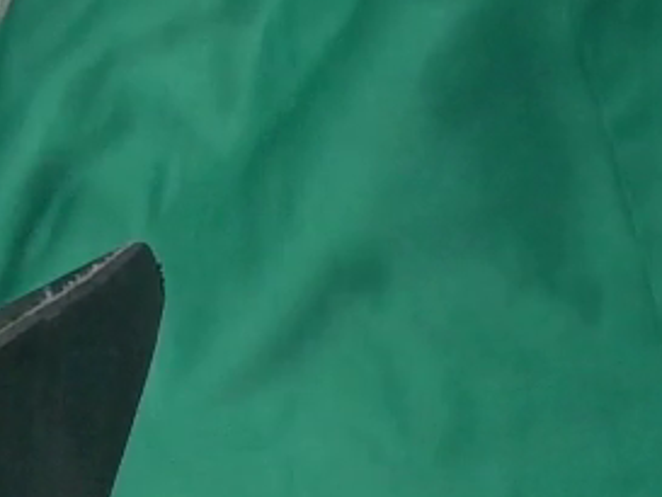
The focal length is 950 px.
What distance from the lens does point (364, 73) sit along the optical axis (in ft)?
0.956

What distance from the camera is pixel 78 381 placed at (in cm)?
12.4

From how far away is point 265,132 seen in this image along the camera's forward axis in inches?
12.30

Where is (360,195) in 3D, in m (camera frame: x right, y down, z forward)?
(0.010, -0.018, 0.312)

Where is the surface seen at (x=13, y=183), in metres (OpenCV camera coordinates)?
(-0.112, -0.024, 0.354)

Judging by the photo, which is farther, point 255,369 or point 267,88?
point 255,369

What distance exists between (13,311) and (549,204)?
204 millimetres

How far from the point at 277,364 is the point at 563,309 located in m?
0.109

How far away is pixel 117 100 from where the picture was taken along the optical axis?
0.325 meters

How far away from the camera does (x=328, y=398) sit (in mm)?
357

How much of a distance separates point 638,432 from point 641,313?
4.7 cm

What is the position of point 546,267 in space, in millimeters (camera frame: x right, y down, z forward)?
(70, 6, 303)

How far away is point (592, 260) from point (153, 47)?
0.156 metres

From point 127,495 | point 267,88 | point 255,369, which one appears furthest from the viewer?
point 127,495

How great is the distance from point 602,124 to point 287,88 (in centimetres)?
9.9

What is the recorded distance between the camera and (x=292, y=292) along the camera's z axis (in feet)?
1.112

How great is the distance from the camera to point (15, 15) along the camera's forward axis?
321 mm

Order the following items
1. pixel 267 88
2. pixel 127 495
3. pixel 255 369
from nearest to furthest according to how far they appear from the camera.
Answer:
pixel 267 88
pixel 255 369
pixel 127 495

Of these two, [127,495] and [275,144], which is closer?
[275,144]

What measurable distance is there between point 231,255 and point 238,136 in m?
0.046

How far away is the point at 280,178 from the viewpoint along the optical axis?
319mm

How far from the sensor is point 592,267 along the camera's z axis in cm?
29.8

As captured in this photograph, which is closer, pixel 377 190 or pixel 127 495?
pixel 377 190
